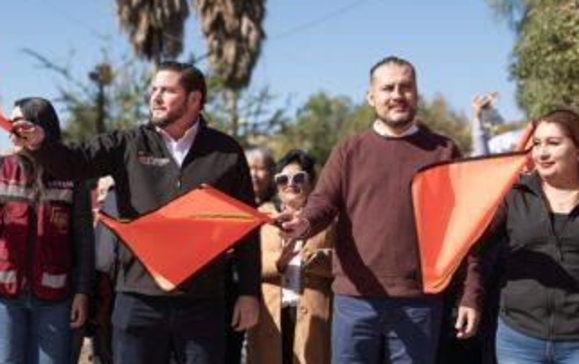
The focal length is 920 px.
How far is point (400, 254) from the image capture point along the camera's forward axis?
172 inches

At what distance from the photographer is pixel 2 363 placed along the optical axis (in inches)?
176

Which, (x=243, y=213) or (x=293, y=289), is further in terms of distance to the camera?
(x=293, y=289)

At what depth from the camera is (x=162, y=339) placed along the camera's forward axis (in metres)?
4.33

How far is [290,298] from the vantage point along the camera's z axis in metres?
5.36

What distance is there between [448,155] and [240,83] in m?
22.3

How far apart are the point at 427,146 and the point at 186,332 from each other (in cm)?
144

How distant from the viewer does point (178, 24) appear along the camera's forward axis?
24.7m

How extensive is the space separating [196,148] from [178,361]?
1019mm

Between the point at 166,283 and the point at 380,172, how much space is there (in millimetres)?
1150

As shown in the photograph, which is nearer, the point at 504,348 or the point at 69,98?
the point at 504,348

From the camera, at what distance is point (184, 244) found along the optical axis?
4.13m

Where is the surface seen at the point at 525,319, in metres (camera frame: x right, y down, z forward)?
(1.02, 0.60, 4.15)

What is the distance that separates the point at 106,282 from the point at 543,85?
14.9 meters

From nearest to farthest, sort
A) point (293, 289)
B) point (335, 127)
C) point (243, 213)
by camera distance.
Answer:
point (243, 213), point (293, 289), point (335, 127)

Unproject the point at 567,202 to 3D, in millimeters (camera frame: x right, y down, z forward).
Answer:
(1187, 96, 4175)

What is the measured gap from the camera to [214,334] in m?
4.36

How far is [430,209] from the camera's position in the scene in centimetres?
418

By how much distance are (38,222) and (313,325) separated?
1.67 meters

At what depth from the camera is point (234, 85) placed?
2655 centimetres

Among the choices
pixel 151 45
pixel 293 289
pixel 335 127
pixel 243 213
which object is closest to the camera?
pixel 243 213

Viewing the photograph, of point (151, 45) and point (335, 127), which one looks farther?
point (335, 127)

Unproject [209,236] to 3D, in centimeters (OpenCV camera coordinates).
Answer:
(-36, 25, 415)
